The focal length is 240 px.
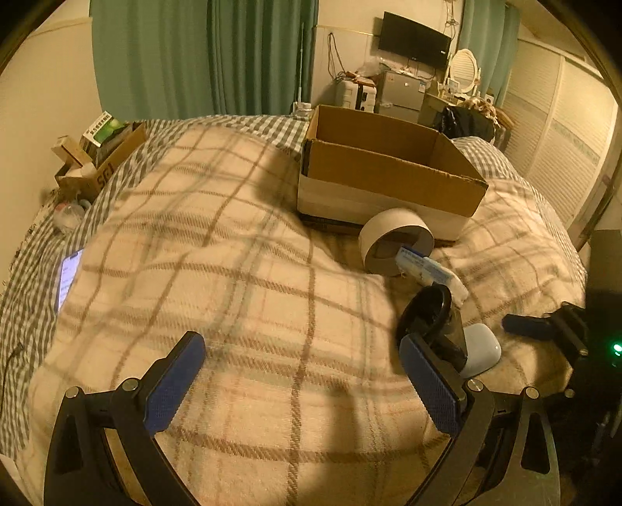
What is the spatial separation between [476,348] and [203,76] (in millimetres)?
2304

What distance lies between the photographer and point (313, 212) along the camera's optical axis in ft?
0.871

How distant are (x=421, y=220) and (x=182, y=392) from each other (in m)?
0.251

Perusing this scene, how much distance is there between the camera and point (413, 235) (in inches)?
9.34

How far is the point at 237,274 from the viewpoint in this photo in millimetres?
156

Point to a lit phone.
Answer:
(70, 276)

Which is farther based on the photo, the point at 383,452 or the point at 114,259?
the point at 114,259

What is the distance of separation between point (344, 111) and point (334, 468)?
0.420 m

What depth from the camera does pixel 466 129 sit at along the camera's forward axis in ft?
3.321

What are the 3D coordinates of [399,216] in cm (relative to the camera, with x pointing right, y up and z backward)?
(9.8, 5.0, -22.4)

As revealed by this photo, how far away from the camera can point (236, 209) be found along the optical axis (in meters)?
0.213

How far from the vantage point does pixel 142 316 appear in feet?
0.406

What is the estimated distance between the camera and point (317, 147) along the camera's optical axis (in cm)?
20.7

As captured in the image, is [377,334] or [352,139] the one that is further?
[352,139]

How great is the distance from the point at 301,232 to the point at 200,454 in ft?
0.712

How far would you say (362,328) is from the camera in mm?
165

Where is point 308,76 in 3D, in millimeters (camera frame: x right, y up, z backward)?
(62, 1732, -1676)
